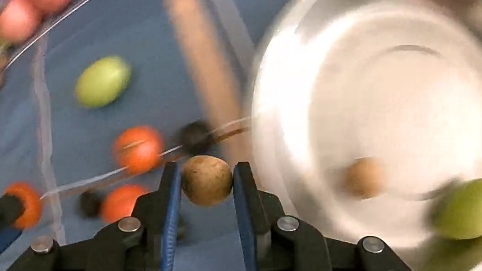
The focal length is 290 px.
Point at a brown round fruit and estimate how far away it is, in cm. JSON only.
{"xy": [206, 175], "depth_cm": 11.3}
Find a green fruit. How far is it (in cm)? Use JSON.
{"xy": [106, 79], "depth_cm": 23.6}
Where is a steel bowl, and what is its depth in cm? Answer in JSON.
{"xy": [394, 62], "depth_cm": 17.5}
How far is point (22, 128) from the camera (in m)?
0.31
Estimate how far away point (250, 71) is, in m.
0.21
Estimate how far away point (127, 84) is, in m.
0.26
